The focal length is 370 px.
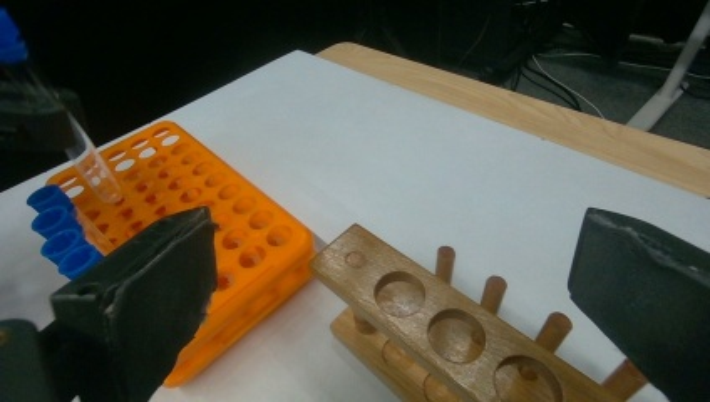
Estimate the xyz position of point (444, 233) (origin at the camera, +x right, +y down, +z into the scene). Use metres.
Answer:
(0.072, 0.026, 0.291)

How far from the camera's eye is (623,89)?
4.912 feet

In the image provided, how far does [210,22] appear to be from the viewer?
1.035 metres

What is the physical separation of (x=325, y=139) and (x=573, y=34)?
1.980 m

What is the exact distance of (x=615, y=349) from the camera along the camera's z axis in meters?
0.215

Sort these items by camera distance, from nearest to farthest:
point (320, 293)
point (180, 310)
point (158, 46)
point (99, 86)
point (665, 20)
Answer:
point (180, 310)
point (320, 293)
point (99, 86)
point (158, 46)
point (665, 20)

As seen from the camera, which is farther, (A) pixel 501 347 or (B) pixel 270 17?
(B) pixel 270 17

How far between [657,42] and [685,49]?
0.603 m

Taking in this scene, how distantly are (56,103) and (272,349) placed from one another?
0.188 meters

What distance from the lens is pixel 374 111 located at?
1.405ft

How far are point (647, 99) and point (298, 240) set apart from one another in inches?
68.63

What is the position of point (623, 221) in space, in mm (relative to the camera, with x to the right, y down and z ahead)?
(54, 4, 73)

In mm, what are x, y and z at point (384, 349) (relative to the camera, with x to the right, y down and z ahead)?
(18, 89, 218)

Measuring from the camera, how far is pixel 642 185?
0.301 m

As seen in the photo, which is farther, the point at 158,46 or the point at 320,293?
the point at 158,46

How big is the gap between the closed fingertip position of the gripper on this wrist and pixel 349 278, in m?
0.068

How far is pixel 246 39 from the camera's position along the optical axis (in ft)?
3.798

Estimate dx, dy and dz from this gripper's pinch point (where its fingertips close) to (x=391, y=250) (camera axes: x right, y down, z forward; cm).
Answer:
(0.9, 1.8, 6.8)

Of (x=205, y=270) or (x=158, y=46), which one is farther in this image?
(x=158, y=46)

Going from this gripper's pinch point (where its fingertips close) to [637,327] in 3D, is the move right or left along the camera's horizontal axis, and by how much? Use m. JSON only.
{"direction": "right", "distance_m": 0.045}

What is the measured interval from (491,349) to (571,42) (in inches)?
83.49

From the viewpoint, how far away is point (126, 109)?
91.9cm

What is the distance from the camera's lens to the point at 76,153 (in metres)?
0.205

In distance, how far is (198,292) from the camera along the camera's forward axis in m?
0.076

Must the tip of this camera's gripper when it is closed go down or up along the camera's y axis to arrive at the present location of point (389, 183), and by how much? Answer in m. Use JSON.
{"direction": "up", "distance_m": 0.022}

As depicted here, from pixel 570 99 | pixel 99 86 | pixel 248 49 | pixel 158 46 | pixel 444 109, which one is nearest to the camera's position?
pixel 444 109

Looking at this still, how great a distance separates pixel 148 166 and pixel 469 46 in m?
1.475
